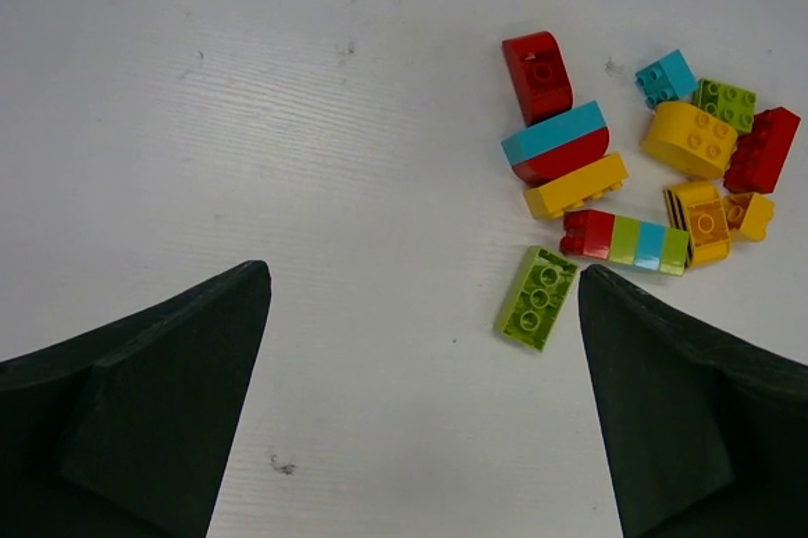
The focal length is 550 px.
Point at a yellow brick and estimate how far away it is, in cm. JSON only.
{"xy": [604, 175], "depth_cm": 35.9}
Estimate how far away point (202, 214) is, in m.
0.337
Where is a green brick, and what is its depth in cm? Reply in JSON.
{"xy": [545, 274], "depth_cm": 36.9}
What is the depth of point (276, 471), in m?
0.335
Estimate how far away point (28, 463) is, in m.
0.064
